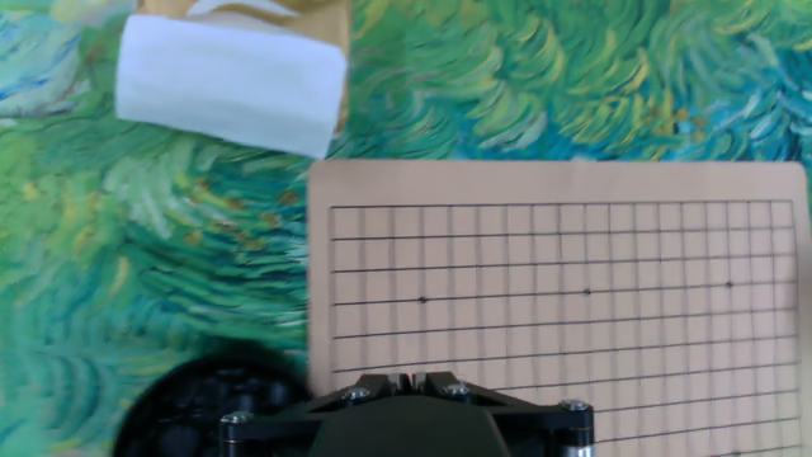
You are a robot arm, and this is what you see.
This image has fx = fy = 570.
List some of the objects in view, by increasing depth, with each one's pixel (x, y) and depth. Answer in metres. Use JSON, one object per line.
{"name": "black round bowl", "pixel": [179, 415], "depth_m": 0.361}
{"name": "wooden grid board", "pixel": [665, 300], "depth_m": 0.482}

